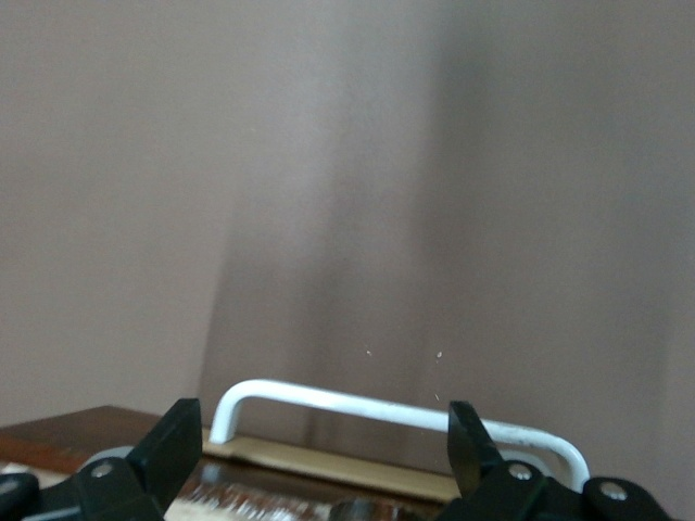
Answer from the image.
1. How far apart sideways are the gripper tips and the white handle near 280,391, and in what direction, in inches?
1.3 inches left
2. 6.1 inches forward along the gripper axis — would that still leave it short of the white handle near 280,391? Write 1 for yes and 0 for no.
0
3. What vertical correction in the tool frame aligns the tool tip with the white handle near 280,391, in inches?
1.0 inches down
